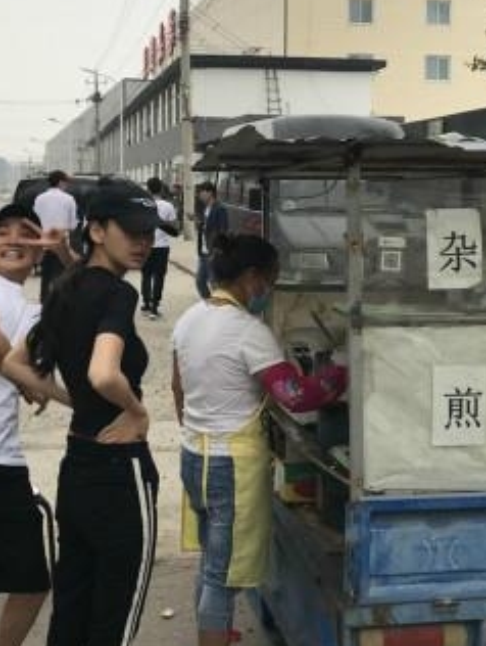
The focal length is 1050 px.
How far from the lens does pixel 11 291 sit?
11.5 feet

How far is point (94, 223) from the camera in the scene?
296 centimetres

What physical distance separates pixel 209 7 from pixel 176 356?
2284 inches

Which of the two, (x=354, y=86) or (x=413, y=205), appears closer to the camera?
(x=413, y=205)

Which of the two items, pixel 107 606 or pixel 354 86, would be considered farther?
pixel 354 86

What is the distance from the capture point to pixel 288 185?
5.27 metres

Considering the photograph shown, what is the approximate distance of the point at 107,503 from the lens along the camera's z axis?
2.94m

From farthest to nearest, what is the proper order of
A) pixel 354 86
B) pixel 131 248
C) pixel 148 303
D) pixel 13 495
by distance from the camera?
1. pixel 354 86
2. pixel 148 303
3. pixel 13 495
4. pixel 131 248

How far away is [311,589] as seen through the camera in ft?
10.9

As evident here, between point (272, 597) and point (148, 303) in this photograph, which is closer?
point (272, 597)

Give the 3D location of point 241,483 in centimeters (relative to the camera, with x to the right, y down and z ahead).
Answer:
(0, 52, 350)

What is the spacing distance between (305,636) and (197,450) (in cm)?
67

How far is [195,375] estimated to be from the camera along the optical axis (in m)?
3.49

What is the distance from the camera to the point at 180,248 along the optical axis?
28215mm

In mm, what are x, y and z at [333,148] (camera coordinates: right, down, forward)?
(286, -549, 3245)

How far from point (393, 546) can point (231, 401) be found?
2.39 feet

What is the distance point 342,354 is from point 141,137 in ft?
195

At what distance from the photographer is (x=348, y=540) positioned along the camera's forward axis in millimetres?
3029

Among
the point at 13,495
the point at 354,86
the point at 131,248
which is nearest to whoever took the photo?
the point at 131,248

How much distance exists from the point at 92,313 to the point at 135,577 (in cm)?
74

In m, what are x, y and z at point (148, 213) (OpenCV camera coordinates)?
(-0.27, -0.31, 2.96)

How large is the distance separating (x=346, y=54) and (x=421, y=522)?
46.9 metres

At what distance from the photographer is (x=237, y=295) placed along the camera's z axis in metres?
3.52
